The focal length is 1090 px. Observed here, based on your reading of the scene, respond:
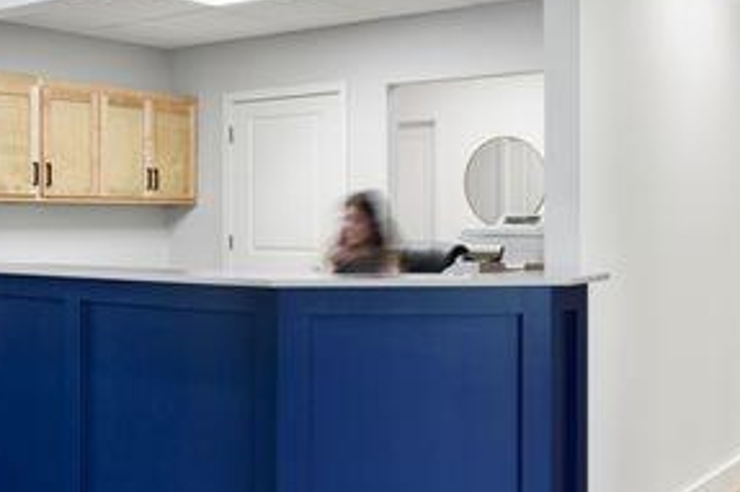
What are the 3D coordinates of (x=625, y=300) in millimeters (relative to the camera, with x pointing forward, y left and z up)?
(3912, -888, -184)

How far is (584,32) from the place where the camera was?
3.60m

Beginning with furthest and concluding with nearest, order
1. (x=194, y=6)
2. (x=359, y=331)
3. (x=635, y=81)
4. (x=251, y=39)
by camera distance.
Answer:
(x=251, y=39)
(x=194, y=6)
(x=635, y=81)
(x=359, y=331)

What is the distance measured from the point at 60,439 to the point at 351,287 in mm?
1301

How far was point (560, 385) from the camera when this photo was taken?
11.3ft

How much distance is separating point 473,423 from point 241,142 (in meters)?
4.01

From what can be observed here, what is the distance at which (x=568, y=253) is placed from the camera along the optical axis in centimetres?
360

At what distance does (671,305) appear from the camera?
4326 millimetres

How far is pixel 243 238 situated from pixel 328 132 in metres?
0.95

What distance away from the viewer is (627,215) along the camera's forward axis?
154 inches

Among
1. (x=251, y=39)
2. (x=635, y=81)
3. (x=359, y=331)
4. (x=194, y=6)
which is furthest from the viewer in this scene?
(x=251, y=39)

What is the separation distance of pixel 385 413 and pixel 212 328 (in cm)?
60

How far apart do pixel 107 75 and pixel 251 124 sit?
99 centimetres

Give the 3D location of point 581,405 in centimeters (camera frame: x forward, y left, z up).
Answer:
(355, -66, -50)

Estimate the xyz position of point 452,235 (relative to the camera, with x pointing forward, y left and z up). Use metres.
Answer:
(7.66, -0.57, 0.08)

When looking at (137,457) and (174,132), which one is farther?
(174,132)

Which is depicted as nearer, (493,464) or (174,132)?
(493,464)

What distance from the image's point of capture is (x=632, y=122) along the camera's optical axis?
395 centimetres

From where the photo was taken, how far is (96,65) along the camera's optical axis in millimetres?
6760

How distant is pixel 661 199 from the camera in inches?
165

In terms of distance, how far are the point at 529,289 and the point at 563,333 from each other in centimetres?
21

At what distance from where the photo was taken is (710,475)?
15.7 ft

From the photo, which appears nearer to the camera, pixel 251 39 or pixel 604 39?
pixel 604 39
